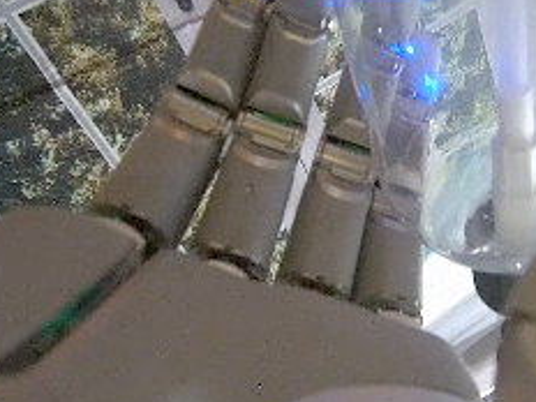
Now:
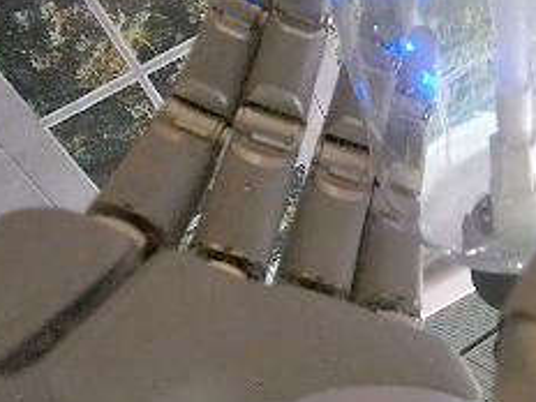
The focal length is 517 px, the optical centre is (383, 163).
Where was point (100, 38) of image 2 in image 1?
[96, 161]
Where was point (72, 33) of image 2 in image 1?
[66, 158]
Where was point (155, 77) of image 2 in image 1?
hidden
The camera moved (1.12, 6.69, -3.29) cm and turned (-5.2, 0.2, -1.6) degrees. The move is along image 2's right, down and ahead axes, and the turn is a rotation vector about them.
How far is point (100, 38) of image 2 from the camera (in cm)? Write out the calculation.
Match in image 1: (96, 161)
Lens distortion: small, but non-square pixels can throw off triangulation
Depth by eye ≈ 56.1 cm
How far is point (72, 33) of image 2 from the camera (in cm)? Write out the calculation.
Match in image 1: (66, 158)
Lens distortion: small, but non-square pixels can throw off triangulation
Depth by eye ≈ 54.9 cm
